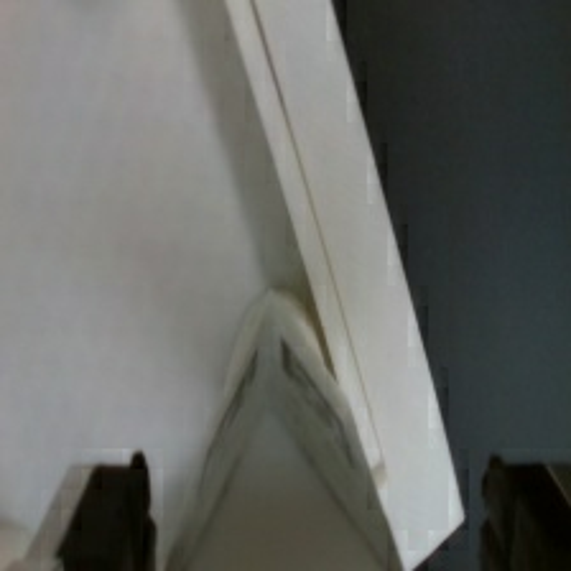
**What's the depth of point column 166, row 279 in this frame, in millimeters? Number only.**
149

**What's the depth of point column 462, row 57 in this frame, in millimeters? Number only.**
149

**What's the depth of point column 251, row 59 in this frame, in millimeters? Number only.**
119

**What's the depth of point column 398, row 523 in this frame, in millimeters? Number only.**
130

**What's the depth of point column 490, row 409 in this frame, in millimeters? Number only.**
158

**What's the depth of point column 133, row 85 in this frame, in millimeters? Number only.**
143

